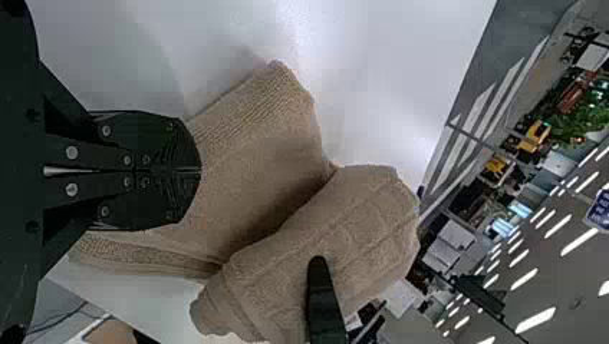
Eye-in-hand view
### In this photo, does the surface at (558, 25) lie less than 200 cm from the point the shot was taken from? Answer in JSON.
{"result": false}

